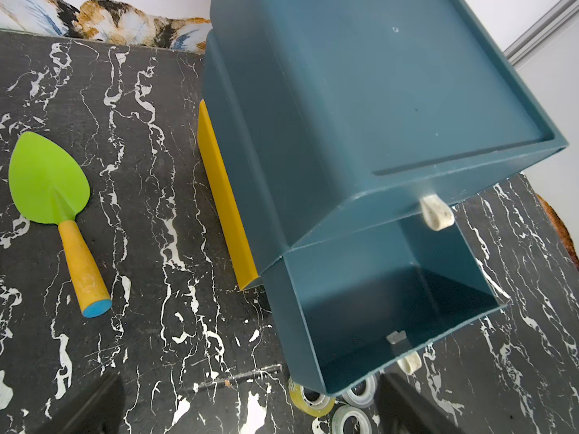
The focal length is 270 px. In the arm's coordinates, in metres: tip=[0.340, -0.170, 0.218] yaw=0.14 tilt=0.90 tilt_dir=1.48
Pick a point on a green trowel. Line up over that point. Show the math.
Green trowel: pixel (49, 180)
Spot straight below the gripper: (197, 368)
Offset right in the picture ≈ -0.175 m
Offset up in the picture ≈ 0.179 m
Picture right, in the arm's axes = (cos(yaw), sin(yaw)) = (cos(0.14), sin(0.14)) = (0.990, 0.140)
Picture up, in the arm's axes = (-sin(yaw), cos(yaw)) = (-0.140, 0.990)
Move = offset right · picture right + offset up · picture up = -0.175 · (0.990, 0.140) + 0.179 · (-0.140, 0.990) = (-0.198, 0.153) m
Goal = tip + move = (0.340, -0.170) + (-0.198, 0.153) = (0.142, -0.017) m
Distance to move = √((-0.198)² + 0.153²) = 0.250 m
Lined up before the move (within 0.02 m)? 0.250 ≥ 0.02, so no
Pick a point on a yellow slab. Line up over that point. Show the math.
Yellow slab: pixel (225, 200)
Spot straight below the gripper: (197, 368)
Offset right in the picture ≈ 0.012 m
Offset up in the picture ≈ 0.153 m
Picture right, in the arm's axes = (cos(yaw), sin(yaw)) = (cos(0.14), sin(0.14)) = (0.990, 0.140)
Picture up, in the arm's axes = (-sin(yaw), cos(yaw)) = (-0.140, 0.990)
Move = offset right · picture right + offset up · picture up = 0.012 · (0.990, 0.140) + 0.153 · (-0.140, 0.990) = (-0.010, 0.153) m
Goal = tip + move = (0.340, -0.170) + (-0.010, 0.153) = (0.330, -0.017) m
Distance to move = √((-0.010)² + 0.153²) = 0.153 m
Lined up before the move (within 0.02 m)? 0.153 ≥ 0.02, so no
